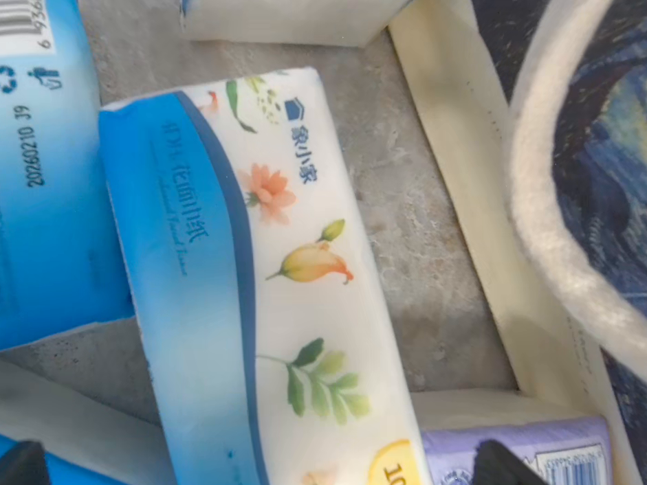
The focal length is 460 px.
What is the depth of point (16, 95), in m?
0.130
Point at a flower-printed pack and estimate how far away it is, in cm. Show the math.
Pixel: (267, 334)
Edge pixels: (152, 375), (387, 314)
Size in the image = √((387 - 152)² + (375 - 314)²) = 243 px
True size ≈ 6.4 cm
Depth = focal length · true size / size in the image = 460 · 6.4 / 243 = 12.1 cm
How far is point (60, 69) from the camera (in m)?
0.137
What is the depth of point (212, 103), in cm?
12.2
